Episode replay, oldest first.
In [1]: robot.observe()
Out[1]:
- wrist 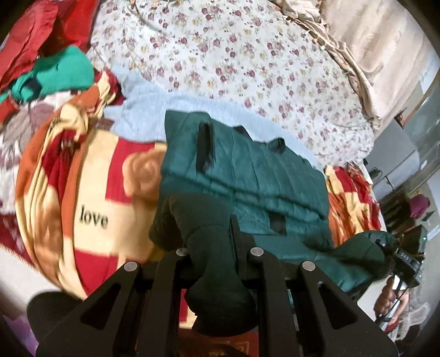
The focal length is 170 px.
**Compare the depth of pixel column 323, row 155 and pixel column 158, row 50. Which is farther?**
pixel column 323, row 155

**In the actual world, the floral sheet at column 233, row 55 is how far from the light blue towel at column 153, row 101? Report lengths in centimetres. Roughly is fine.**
around 30 centimetres

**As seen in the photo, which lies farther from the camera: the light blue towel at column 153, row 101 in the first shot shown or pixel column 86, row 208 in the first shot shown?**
the light blue towel at column 153, row 101 in the first shot shown

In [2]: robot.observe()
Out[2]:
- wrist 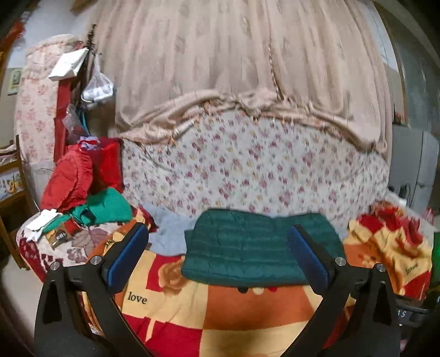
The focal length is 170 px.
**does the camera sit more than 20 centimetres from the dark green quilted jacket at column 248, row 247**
yep

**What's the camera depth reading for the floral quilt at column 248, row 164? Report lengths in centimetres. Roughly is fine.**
around 72 centimetres

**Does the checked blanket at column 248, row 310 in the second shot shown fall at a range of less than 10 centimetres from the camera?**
nope

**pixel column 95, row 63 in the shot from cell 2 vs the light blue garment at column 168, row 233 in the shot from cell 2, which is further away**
pixel column 95, row 63 in the shot from cell 2

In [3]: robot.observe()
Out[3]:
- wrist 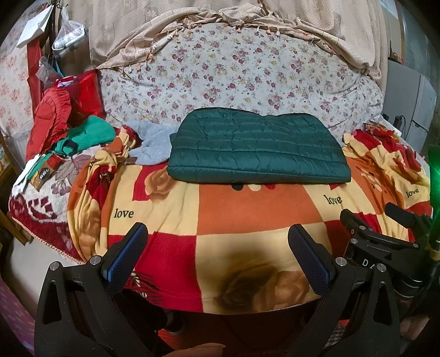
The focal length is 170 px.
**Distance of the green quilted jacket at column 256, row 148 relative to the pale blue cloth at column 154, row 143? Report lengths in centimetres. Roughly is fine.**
around 37 centimetres

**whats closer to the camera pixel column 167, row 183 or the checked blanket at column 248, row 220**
the checked blanket at column 248, row 220

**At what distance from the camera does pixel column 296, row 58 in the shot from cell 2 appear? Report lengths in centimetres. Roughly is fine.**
around 77 centimetres

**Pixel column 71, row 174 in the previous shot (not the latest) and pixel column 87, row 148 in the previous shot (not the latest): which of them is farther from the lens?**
pixel column 87, row 148 in the previous shot (not the latest)

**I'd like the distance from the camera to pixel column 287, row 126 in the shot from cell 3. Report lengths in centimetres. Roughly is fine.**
around 46 centimetres

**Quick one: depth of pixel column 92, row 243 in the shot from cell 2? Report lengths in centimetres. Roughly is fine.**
around 39 centimetres

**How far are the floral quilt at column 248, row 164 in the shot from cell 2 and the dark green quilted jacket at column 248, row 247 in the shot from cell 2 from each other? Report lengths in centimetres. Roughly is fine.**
around 39 centimetres

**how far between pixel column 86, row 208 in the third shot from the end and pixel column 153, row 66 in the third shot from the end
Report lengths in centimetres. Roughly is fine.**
around 44 centimetres

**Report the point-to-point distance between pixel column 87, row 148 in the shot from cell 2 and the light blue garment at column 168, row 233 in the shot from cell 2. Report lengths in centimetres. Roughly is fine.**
around 52 centimetres

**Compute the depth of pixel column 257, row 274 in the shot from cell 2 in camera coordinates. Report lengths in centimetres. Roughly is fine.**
around 34 centimetres

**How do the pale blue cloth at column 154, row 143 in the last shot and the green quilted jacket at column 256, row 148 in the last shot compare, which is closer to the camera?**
the green quilted jacket

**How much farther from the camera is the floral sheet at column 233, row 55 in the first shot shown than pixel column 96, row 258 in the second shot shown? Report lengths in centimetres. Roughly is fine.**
38 centimetres

